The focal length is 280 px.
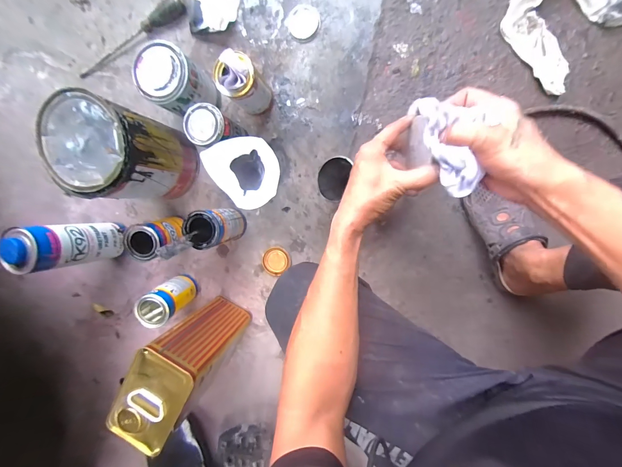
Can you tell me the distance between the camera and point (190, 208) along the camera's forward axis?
65.0 cm

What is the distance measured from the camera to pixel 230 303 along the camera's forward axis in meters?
0.652

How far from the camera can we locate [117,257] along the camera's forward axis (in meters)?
0.659

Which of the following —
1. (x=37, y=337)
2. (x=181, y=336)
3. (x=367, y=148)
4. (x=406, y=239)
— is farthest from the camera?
(x=37, y=337)

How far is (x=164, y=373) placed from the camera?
0.427m

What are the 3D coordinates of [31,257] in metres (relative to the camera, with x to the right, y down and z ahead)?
(-0.476, 0.040, 0.474)

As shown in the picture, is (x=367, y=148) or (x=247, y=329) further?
(x=247, y=329)

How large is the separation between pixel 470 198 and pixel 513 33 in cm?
31.6

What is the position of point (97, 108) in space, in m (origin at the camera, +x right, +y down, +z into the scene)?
(-0.324, -0.189, 0.422)

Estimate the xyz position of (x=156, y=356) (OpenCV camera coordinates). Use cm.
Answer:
(-23.5, 18.7, 42.4)

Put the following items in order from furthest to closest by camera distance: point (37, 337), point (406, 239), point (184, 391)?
point (37, 337) > point (406, 239) > point (184, 391)

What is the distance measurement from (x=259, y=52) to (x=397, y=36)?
0.937ft

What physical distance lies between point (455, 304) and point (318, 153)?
0.445m

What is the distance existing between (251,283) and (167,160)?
12.34 inches

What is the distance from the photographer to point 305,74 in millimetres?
582

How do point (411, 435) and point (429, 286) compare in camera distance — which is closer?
point (411, 435)

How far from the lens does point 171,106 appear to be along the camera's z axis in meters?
0.525

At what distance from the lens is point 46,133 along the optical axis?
0.442 metres

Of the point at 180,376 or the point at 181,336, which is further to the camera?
the point at 181,336

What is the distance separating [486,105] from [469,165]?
64 mm

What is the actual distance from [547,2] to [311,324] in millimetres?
732

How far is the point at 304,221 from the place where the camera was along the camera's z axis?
0.618 meters

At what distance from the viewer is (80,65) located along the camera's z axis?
644mm
